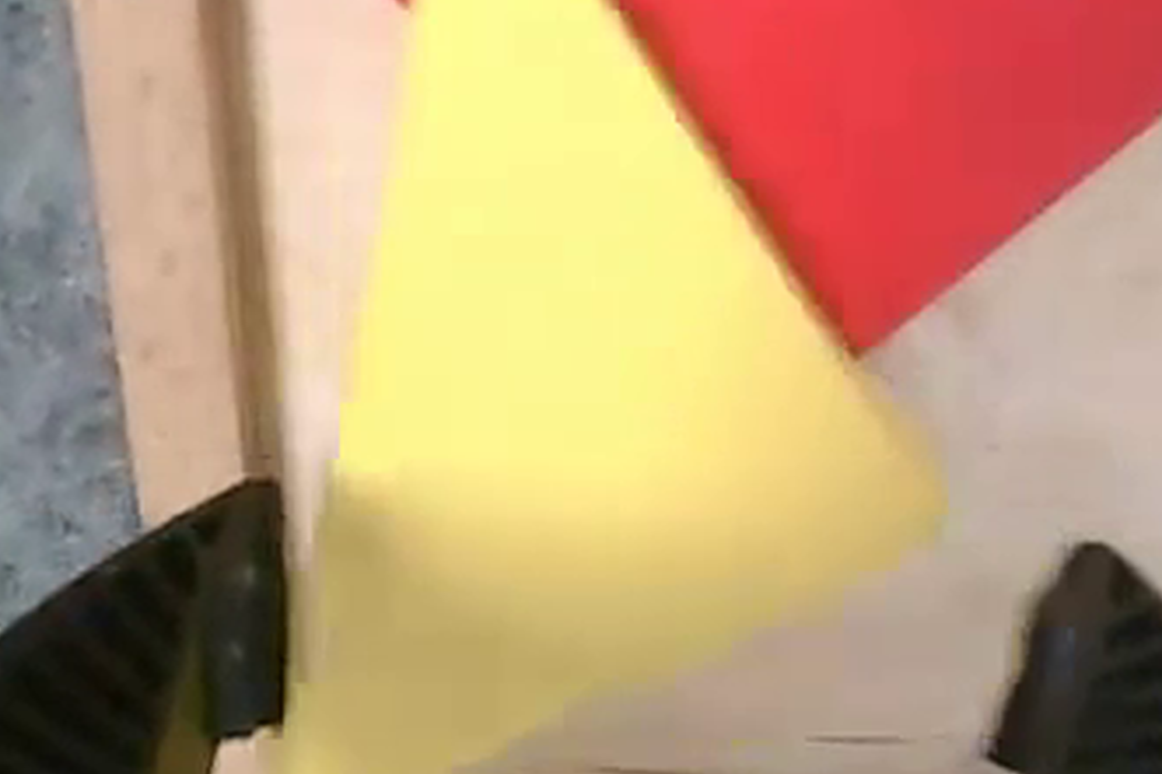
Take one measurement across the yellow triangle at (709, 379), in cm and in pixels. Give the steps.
Actual size ≈ 4.5 cm
Edges: (358, 312), (902, 416)
Size in pixels = √((902 - 358)² + (416 - 312)²) = 554 px
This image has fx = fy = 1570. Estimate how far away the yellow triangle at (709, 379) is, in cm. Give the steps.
Distance = focal length × actual size / size in pixels = 1570 × 4.5 / 554 = 12.8 cm
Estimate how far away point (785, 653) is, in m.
0.15
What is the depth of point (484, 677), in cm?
14.1
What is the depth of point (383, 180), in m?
0.13
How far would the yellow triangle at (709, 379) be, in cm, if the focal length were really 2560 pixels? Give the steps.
Distance = focal length × actual size / size in pixels = 2560 × 4.5 / 554 = 20.8 cm
